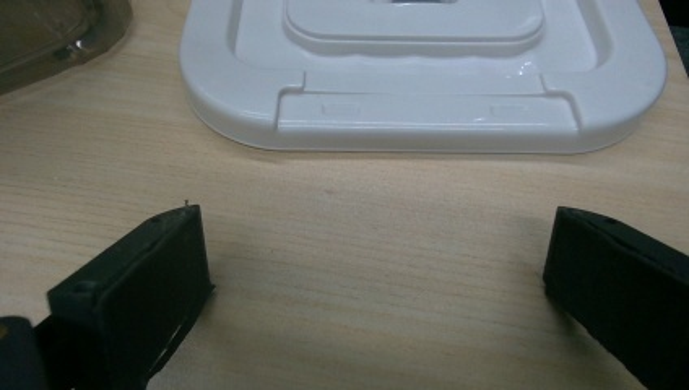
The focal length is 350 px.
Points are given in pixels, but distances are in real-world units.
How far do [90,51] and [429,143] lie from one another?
131 millimetres

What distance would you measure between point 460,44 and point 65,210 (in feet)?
0.454

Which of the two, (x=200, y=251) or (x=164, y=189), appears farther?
(x=164, y=189)

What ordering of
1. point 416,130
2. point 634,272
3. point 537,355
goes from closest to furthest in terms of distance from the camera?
point 634,272 → point 537,355 → point 416,130

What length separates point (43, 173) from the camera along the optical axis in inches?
4.38

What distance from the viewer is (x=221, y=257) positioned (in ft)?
0.325

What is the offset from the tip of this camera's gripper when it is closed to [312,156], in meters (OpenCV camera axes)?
(-0.019, -0.019, 0.002)

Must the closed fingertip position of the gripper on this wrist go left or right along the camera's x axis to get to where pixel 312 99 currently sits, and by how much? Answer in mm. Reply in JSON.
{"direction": "left", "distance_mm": 19}

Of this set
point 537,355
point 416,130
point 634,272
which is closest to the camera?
point 634,272

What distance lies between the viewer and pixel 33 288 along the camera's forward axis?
0.095 metres

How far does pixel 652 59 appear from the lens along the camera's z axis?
0.381 feet

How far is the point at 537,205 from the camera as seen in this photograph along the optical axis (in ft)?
0.351

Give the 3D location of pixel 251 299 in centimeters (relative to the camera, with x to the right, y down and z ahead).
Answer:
(-2.5, 2.8, 9.4)

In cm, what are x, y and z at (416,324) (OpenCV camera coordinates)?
(1.9, 3.4, 9.1)

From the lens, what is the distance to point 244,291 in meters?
0.095

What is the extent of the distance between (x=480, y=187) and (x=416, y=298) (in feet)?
0.134

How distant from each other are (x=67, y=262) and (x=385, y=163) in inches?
3.81

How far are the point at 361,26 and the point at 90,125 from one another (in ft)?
0.328

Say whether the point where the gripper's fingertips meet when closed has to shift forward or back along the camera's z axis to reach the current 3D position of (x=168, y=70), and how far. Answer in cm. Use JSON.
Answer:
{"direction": "forward", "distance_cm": 2.0}

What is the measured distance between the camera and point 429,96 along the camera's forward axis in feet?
0.369

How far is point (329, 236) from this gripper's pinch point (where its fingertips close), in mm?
18

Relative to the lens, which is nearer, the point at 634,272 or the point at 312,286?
the point at 634,272

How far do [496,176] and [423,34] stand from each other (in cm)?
5.6

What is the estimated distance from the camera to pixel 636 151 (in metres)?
0.116

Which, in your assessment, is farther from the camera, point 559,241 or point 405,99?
point 405,99

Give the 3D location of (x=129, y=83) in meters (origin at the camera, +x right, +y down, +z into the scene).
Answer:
(-0.079, -0.041, 0.129)

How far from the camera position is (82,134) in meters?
0.118
